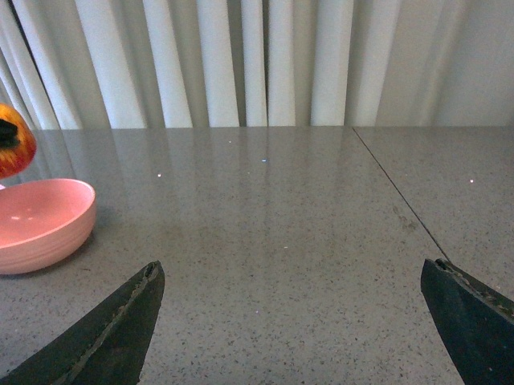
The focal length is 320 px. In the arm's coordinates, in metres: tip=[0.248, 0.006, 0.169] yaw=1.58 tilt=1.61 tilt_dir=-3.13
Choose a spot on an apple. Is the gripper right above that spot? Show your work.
Apple: pixel (15, 148)
Where the gripper would land: below the image
Gap right in the image ~ -0.255 m
Gap up in the image ~ 0.226 m
Image right, in the arm's axes = (cos(yaw), sin(yaw)) = (cos(1.58), sin(1.58)) = (-0.009, 1.000)
Image up, in the arm's axes = (-sin(yaw), cos(yaw)) = (-1.000, -0.009)
Move = gap right * image right + gap up * image up = -0.255 * (-0.009, 1.000) + 0.226 * (-1.000, -0.009) = (-0.224, -0.257) m
New position = tip + move = (0.248, 0.006) + (-0.224, -0.257) = (0.024, -0.251) m
Distance to move = sqrt((-0.224)**2 + (-0.257)**2) = 0.341 m
Lined up (within 0.02 m)? 0.341 >= 0.02, so no
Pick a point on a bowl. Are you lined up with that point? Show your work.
Bowl: pixel (41, 221)
Where the gripper would land: below the image
Gap right in the image ~ -0.277 m
Gap up in the image ~ 0.248 m
Image right, in the arm's axes = (cos(yaw), sin(yaw)) = (cos(1.58), sin(1.58)) = (-0.009, 1.000)
Image up, in the arm's axes = (-sin(yaw), cos(yaw)) = (-1.000, -0.009)
Move = gap right * image right + gap up * image up = -0.277 * (-0.009, 1.000) + 0.248 * (-1.000, -0.009) = (-0.246, -0.279) m
New position = tip + move = (0.248, 0.006) + (-0.246, -0.279) = (0.002, -0.273) m
Distance to move = sqrt((-0.246)**2 + (-0.279)**2) = 0.372 m
Lined up (within 0.02 m)? 0.372 >= 0.02, so no
